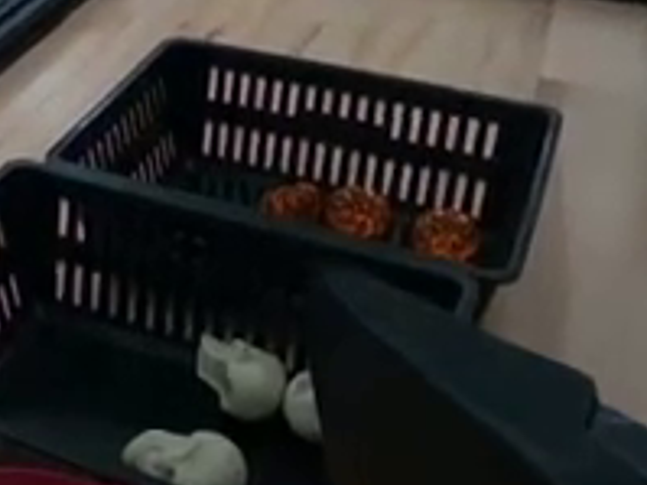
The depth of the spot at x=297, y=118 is 16.7in.
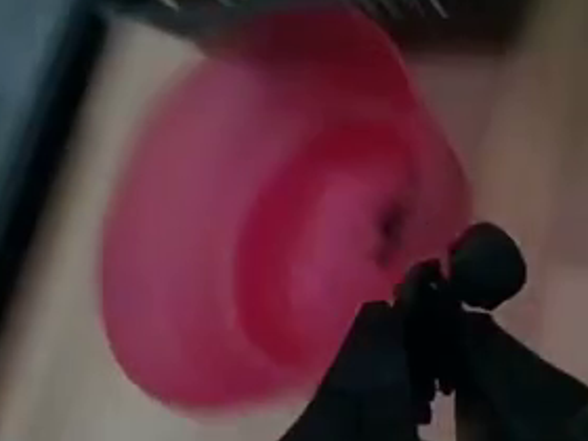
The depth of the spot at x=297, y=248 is 9.0in.
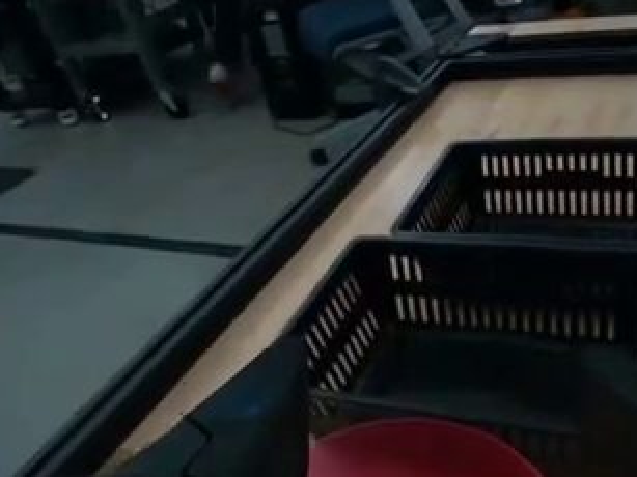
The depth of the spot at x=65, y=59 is 146.0in.
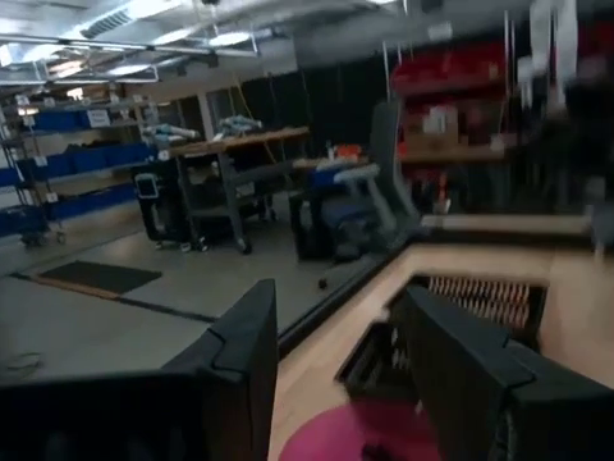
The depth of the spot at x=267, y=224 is 179.2in.
